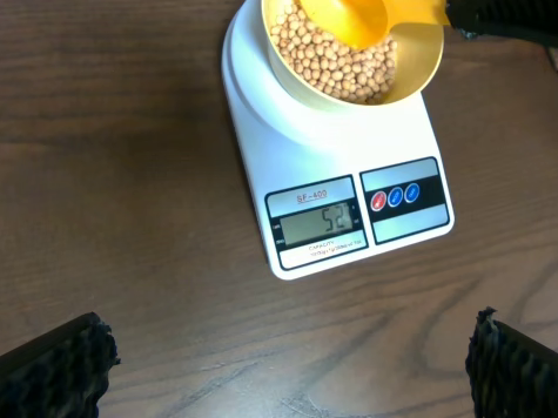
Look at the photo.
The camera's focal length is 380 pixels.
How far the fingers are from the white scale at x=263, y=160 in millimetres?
183 mm

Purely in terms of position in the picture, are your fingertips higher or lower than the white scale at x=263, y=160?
lower

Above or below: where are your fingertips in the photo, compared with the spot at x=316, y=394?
above

